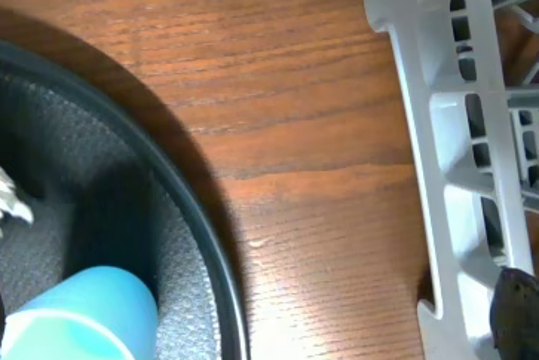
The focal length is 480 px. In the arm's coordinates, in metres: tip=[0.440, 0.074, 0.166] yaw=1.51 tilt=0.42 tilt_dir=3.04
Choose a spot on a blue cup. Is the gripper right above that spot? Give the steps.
Blue cup: at (77, 348)
Going straight down, the gripper lands at: (242, 194)
Error right in the picture: about -0.086 m
Error up in the picture: about -0.078 m
Picture right, in the arm's axes = (cos(yaw), sin(yaw)) = (cos(1.51), sin(1.51)) = (0.061, 0.998)
Picture up, in the arm's axes = (-sin(yaw), cos(yaw)) = (-0.998, 0.061)
Move = error right * picture right + error up * picture up = -0.086 * (0.061, 0.998) + (-0.078) * (-0.998, 0.061) = (0.073, -0.091) m
Goal = tip + move = (0.440, 0.074) + (0.073, -0.091) = (0.513, -0.017) m
Length of the move = sqrt(0.073^2 + (-0.091)^2) = 0.117 m
Lined up (within 0.02 m)? 0.117 >= 0.02, so no
